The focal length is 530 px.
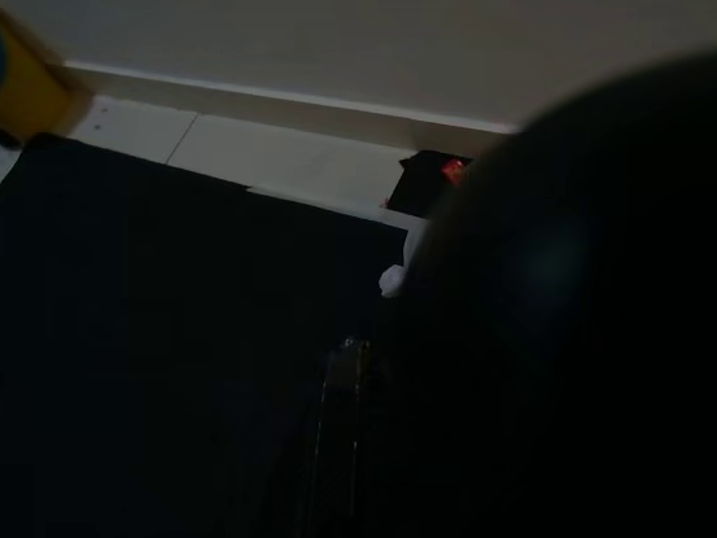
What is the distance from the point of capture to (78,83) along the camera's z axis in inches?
46.57

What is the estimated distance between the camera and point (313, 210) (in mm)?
903

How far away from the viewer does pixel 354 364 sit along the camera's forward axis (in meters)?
0.096

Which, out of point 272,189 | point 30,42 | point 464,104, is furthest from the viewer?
point 30,42

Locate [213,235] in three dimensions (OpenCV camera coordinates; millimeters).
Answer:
(-251, -57, 932)

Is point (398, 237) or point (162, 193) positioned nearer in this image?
point (398, 237)

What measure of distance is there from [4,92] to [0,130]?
0.296ft

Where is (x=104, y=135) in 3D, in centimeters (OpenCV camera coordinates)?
(-52.2, -27.4, 111.6)

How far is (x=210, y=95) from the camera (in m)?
1.023

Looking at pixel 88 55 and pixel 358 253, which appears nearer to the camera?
pixel 358 253

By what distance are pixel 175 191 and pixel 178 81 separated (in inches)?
8.57

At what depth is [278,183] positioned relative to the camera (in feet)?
3.115

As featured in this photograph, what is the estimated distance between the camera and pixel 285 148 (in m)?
0.982

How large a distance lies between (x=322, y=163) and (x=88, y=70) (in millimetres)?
571

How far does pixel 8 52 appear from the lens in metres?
1.037

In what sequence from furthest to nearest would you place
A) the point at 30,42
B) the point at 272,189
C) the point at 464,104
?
the point at 30,42 > the point at 272,189 > the point at 464,104

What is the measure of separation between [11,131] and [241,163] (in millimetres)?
481

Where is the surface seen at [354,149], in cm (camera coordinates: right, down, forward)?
(-0.6, -20.9, 94.0)

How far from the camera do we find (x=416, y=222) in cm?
83.7

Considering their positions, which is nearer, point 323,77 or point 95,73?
point 323,77

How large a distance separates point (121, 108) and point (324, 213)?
563 millimetres

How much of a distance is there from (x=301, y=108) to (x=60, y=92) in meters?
0.576

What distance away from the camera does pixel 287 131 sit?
39.36 inches
